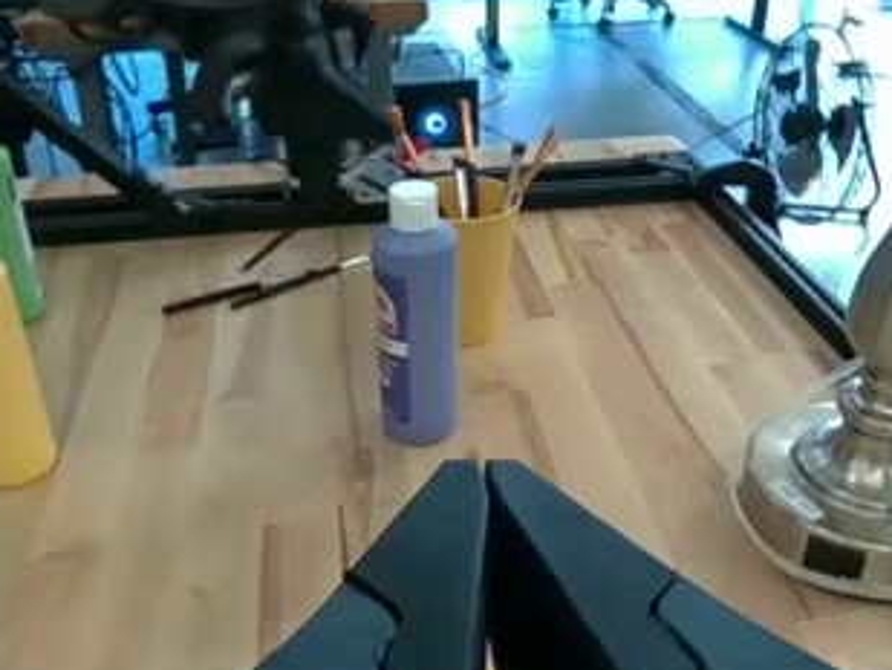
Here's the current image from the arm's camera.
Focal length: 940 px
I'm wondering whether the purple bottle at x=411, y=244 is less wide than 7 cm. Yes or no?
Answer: yes
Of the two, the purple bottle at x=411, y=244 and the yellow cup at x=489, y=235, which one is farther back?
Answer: the yellow cup
